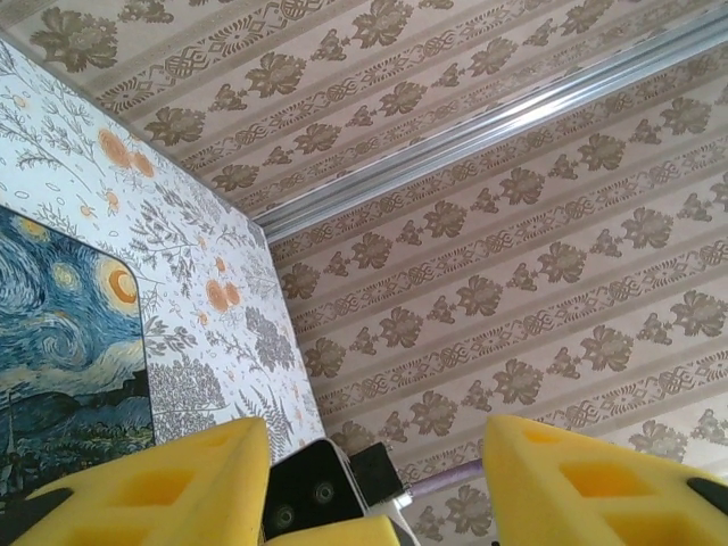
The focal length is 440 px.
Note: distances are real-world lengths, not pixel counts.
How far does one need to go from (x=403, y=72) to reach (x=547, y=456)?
592 mm

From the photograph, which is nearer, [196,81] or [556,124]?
[196,81]

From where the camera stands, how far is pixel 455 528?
0.624m

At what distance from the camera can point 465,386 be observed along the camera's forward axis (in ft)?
2.207

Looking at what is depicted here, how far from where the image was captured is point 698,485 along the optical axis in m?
0.063

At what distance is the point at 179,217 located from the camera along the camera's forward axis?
0.496 metres

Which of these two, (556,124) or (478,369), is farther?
(556,124)

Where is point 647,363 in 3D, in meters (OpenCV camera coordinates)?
(0.397, 0.127, 0.623)

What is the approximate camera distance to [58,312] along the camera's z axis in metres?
0.195

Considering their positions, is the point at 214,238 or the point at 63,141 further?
the point at 214,238

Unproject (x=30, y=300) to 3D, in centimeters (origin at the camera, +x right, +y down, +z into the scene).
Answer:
(-14.1, 1.1, 18.3)

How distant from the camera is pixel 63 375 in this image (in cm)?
18.4

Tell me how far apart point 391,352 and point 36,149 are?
526 mm

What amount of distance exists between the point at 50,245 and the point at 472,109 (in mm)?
653

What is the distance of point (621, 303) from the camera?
0.650 m

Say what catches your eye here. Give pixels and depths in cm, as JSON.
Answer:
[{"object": "blue tin", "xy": [57, 342], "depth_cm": 18.8}]

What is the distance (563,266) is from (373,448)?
0.578 m

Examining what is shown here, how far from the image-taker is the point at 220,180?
0.660m
